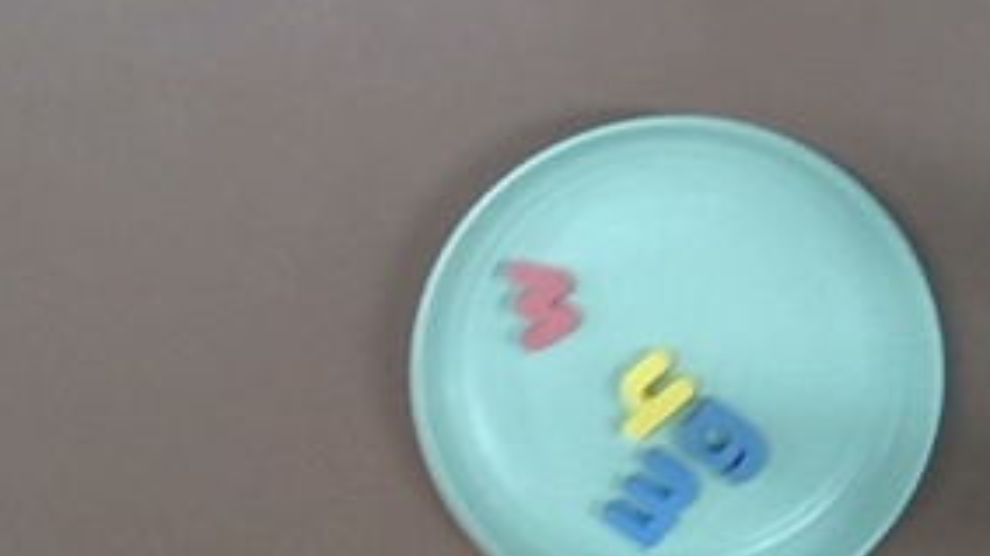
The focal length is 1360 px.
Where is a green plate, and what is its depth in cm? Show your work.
Position in the image: (701, 491)
Opposite edges: (411, 372), (942, 372)
Size in the image = 942 - 411 = 531 px
Real size ~ 20.0 cm
Distance = focal length * real size / size in the image = 1360 * 20.0 / 531 = 51.2 cm
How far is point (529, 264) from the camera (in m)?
0.531
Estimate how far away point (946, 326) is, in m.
0.528
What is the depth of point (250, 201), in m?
0.545
